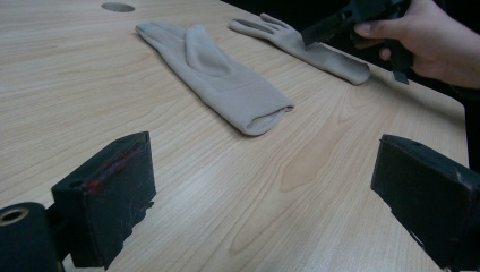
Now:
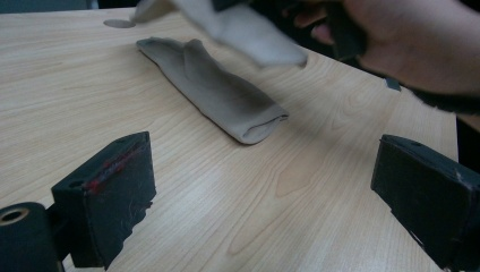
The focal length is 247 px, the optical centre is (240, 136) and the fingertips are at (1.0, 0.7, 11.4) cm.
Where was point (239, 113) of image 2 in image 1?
[242, 102]
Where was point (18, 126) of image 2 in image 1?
[8, 111]
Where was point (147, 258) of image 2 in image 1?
[145, 255]
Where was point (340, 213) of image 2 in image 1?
[347, 210]
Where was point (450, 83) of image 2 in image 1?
[475, 82]
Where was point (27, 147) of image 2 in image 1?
[18, 134]
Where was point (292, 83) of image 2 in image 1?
[298, 73]
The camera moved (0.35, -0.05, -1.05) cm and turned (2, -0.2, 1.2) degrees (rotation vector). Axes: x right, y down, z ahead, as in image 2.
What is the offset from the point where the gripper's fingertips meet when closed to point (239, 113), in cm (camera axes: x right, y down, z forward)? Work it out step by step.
Match in image 1: (242, 102)
Lens distortion: small
With the camera's turn undone = (242, 102) rotated by (-2, 0.2, -1.2) degrees = (242, 111)
Disparity in x = 242 - 239 = 3 px, too small to triangulate
Depth ≈ 26.2 cm
Right of the camera = (x - centre x) · depth / focal length = (239 - 240) · 26.2 / 247 = -0.1 cm
Down from the camera = (y - centre y) · depth / focal length = (113 - 136) · 26.2 / 247 = -2.4 cm
Offset = (right, down, depth) - fingertips = (-0.1, -2.4, 26.2) - (1.0, 0.7, 11.4) = (-1.1, -3.1, 14.8) cm
Between the fingers? no
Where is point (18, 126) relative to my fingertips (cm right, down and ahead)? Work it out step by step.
Match in image 1: (8, 111)
Lens distortion: small
With the camera's turn undone = (8, 111) rotated by (-2, 0.2, -1.2) degrees = (10, 125)
Disparity in x = 10 - 18 = -8 px, too small to triangulate
Depth ≈ 19.3 cm
Right of the camera ≈ -17.5 cm
Down from the camera ≈ -0.8 cm
Offset = (right, down, depth) - fingertips = (-17.5, -0.8, 19.3) - (1.0, 0.7, 11.4) = (-18.5, -1.5, 7.9) cm
Between the fingers? no
